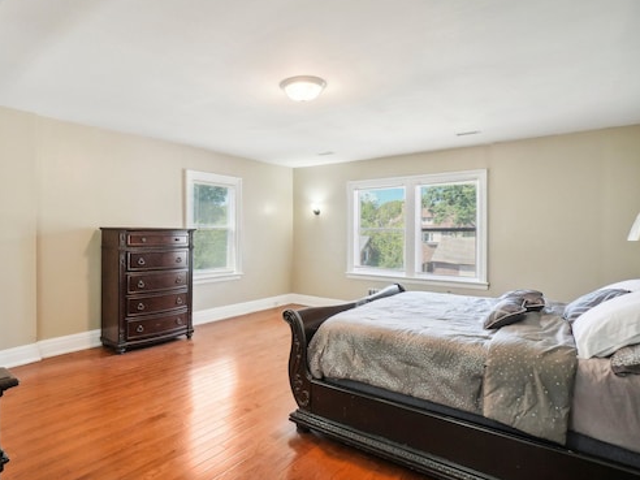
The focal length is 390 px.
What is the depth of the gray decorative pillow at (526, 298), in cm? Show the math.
Edges: (501, 298), (544, 298)
True size ≈ 30.9 cm
Size in pixels = 544 - 501 = 43 px
Depth = focal length · true size / size in pixels = 390 · 30.9 / 43 = 280.3 cm
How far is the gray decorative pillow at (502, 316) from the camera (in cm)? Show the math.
Edges: (483, 324), (527, 309)
True size ≈ 29.0 cm
Size in pixels = √((527 - 483)² + (324 - 309)²) = 46 px
Depth = focal length · true size / size in pixels = 390 · 29.0 / 46 = 245.9 cm
